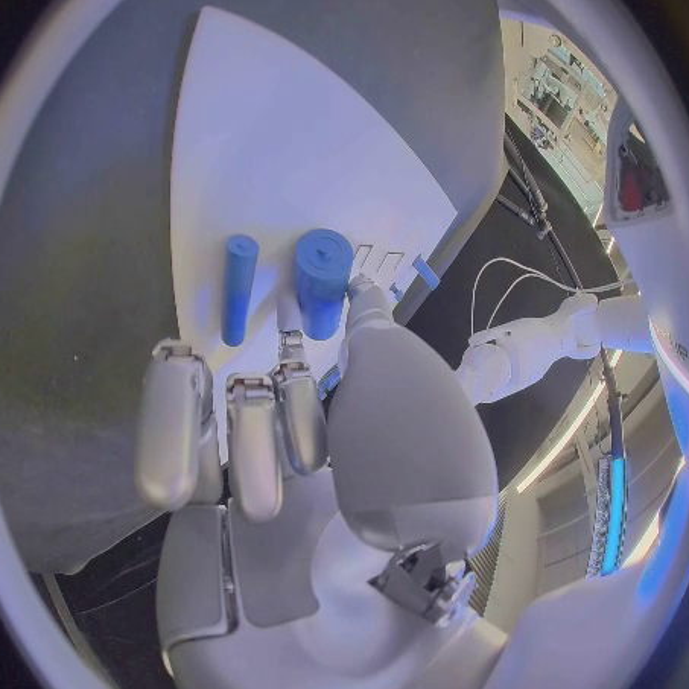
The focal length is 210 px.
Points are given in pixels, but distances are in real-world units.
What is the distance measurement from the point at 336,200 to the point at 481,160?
0.947 ft

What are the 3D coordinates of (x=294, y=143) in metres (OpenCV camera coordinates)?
(-0.020, -0.068, 0.069)

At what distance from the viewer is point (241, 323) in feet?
0.31

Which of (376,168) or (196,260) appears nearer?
(196,260)

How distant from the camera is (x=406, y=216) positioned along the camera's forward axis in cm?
18.4

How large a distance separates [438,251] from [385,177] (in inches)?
12.63

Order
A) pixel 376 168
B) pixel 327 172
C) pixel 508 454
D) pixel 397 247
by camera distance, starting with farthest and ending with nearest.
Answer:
1. pixel 508 454
2. pixel 397 247
3. pixel 376 168
4. pixel 327 172

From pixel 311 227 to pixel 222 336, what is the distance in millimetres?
70

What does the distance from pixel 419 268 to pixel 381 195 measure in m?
0.15

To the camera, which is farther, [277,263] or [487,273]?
[487,273]

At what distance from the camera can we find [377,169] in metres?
0.11

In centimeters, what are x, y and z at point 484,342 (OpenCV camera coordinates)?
(26.8, -0.3, 34.2)

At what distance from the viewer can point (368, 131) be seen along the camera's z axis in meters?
0.09

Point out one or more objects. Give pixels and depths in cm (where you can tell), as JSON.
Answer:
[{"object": "slimmer blue cylinder", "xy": [238, 286], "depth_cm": 8.1}, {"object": "thick blue cylinder", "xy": [323, 280]}]

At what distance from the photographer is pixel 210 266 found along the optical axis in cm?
7.8

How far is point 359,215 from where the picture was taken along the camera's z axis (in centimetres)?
13.4

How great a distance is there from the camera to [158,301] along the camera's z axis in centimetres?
6.9

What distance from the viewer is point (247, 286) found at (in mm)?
84
